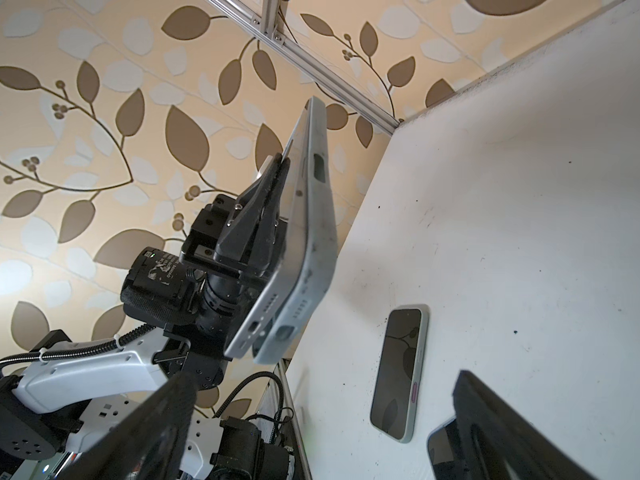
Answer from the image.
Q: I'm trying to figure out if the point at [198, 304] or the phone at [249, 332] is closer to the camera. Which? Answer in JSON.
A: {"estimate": "phone at [249, 332]"}
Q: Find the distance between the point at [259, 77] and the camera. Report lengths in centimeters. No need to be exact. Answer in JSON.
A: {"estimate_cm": 72}
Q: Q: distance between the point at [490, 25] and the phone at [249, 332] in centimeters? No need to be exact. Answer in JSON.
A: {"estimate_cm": 57}
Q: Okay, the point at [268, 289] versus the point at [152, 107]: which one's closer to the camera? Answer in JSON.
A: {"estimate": "point at [268, 289]"}
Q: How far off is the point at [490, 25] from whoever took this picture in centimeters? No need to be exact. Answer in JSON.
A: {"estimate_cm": 42}
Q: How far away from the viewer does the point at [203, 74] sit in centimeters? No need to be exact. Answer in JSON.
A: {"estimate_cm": 68}
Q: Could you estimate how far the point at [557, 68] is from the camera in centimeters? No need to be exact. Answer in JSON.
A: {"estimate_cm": 34}
